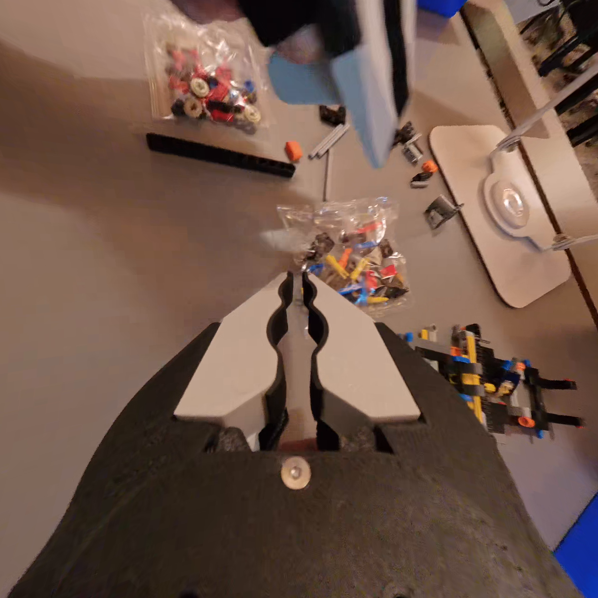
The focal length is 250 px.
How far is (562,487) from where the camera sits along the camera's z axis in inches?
9.46

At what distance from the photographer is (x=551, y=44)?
2.827 meters

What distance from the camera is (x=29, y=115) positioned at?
148 mm

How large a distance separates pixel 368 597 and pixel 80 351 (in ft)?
0.521

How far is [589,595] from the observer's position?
0.594 ft

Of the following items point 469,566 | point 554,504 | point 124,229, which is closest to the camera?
point 469,566

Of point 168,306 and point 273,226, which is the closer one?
point 168,306

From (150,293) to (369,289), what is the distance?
150 mm

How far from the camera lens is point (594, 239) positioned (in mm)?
261

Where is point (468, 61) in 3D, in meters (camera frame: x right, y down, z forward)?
(0.248, -0.347, 0.367)

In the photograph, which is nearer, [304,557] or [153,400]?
[304,557]

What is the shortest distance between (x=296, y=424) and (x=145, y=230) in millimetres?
157

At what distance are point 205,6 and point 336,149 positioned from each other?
139 millimetres

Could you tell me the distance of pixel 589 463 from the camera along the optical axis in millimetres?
263

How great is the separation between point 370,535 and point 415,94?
1.326 feet

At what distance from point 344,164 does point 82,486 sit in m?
0.258

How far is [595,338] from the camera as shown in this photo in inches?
12.76

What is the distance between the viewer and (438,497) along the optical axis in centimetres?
4.6

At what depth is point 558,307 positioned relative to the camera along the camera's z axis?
0.308 metres

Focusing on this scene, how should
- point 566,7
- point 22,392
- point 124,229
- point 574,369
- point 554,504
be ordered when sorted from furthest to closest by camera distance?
1. point 566,7
2. point 574,369
3. point 554,504
4. point 124,229
5. point 22,392

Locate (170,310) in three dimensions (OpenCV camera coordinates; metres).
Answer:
(-0.078, 0.007, 0.153)

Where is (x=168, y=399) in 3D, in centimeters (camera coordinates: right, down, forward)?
(-3.5, 2.7, 6.7)

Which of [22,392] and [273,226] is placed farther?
[273,226]
